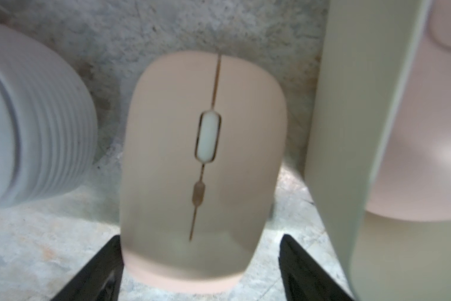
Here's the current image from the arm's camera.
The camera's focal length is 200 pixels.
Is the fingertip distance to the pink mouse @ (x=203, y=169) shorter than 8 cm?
yes

